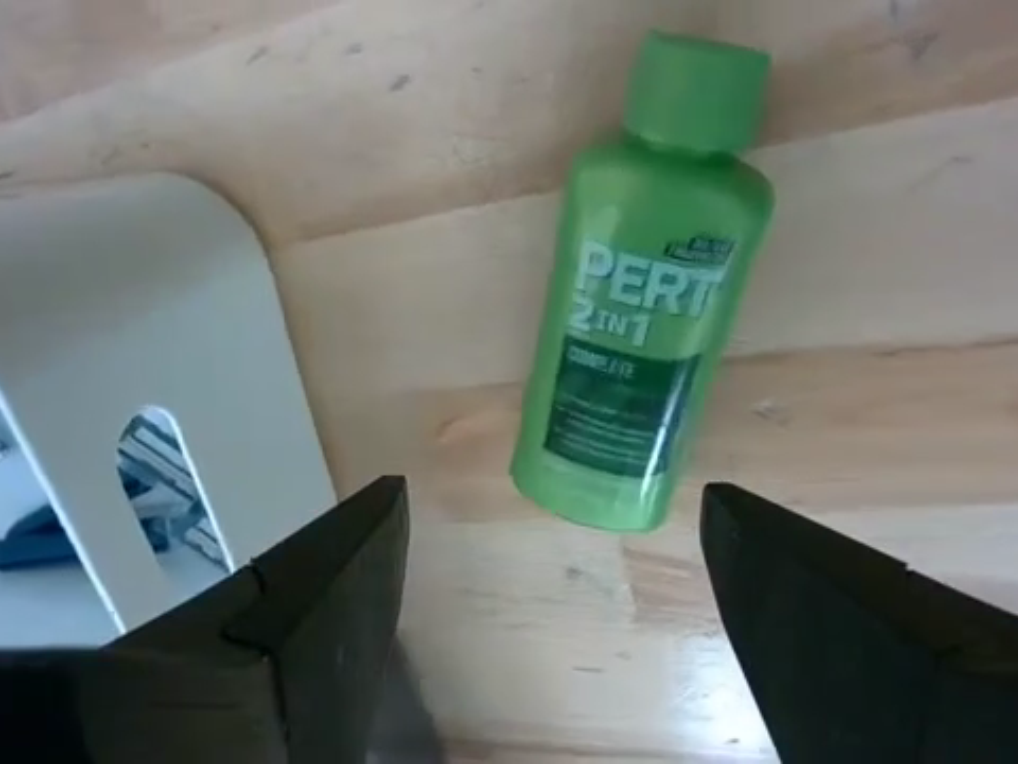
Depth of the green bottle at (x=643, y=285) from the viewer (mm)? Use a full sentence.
Along the camera's viewing axis, the green bottle at (x=643, y=285) is 122 millimeters out.
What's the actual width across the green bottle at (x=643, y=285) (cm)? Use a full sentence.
The real-world width of the green bottle at (x=643, y=285) is close to 3.5 centimeters.
